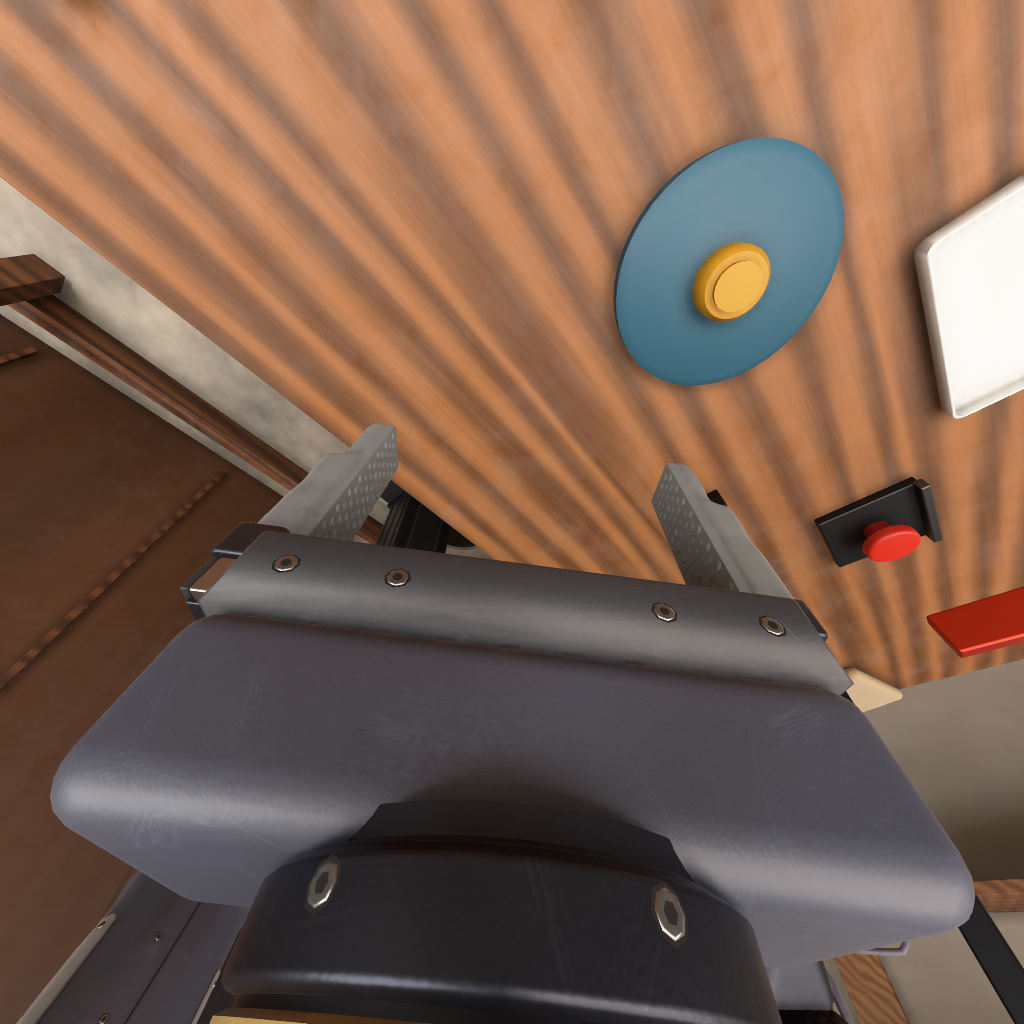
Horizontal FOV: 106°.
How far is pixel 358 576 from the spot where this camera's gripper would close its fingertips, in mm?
103

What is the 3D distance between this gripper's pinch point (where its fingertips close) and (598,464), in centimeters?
32.3

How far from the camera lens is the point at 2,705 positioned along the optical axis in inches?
30.67

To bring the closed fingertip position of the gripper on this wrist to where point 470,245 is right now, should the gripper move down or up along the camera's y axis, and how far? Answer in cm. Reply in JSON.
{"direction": "up", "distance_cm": 20.8}

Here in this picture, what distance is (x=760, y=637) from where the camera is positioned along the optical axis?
2.76 inches

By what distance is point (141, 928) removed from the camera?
24.1cm

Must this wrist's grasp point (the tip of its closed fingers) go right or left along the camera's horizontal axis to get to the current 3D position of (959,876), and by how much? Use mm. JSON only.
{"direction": "right", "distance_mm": 45}

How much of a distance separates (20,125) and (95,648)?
1.082 metres

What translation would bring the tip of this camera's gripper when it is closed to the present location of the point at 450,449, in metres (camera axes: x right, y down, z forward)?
(-0.080, -0.055, 0.297)

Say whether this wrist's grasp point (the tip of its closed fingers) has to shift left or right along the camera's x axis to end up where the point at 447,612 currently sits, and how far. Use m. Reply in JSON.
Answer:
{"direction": "left", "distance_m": 0.018}

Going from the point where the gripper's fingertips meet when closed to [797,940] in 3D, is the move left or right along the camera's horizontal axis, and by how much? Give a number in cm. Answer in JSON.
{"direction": "right", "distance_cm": 3.2}

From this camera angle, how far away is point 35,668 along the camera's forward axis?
835 millimetres

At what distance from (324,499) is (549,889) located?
102 mm

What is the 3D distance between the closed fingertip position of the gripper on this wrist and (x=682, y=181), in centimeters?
28.4

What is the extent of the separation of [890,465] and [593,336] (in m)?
0.399

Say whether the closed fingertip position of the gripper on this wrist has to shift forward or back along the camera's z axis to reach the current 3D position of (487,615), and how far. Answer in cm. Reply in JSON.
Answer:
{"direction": "back", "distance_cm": 9.6}

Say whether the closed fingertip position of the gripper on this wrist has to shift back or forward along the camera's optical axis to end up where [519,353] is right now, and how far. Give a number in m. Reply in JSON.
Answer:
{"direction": "forward", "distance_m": 0.223}

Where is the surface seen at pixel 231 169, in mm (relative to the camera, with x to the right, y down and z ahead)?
(-219, -268, 301)

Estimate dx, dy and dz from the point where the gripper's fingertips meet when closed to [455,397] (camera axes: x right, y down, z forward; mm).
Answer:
(-68, -104, 254)

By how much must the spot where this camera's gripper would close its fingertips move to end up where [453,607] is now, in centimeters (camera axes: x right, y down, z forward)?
(-1.7, 3.7, -9.5)
